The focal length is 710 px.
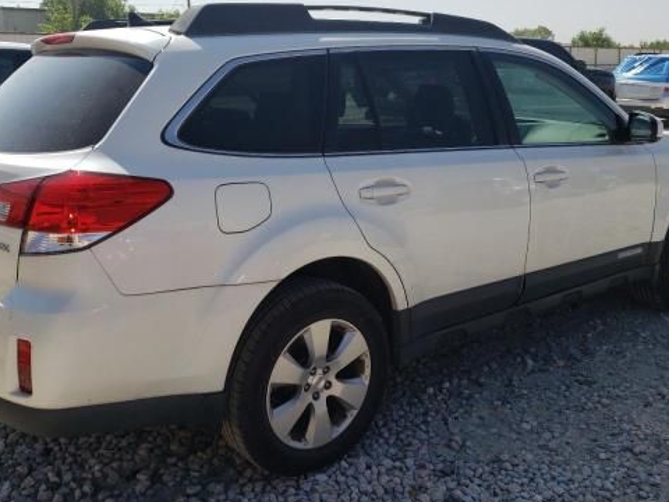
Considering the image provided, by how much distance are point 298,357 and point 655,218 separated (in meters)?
2.71

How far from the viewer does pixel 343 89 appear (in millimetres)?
2966

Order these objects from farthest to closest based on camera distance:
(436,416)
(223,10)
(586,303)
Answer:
(586,303)
(436,416)
(223,10)

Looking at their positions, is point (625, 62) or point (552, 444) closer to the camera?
point (552, 444)

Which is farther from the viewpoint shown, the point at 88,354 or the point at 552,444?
the point at 552,444

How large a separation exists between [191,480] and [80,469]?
18.9 inches

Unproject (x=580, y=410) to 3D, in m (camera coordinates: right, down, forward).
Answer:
(1.21, 0.78, 3.56)

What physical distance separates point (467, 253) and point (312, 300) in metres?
0.92

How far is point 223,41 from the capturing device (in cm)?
270

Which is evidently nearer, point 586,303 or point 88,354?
point 88,354

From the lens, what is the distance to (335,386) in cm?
294

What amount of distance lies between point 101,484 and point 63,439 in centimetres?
42

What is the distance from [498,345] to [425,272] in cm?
137

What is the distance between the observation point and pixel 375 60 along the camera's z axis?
312 centimetres

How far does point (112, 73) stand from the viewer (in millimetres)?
2597

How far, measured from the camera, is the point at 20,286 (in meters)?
2.32

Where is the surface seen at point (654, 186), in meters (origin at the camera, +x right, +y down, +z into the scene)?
(1.94, -0.40, 4.35)

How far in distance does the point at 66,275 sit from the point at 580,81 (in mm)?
3041

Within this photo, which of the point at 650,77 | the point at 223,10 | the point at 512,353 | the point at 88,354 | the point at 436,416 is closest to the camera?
the point at 88,354

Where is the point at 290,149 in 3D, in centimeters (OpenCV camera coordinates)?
(-17, -39, 274)

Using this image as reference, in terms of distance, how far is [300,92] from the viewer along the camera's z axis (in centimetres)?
284

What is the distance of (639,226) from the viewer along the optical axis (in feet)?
14.1

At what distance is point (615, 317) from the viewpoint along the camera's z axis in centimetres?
479
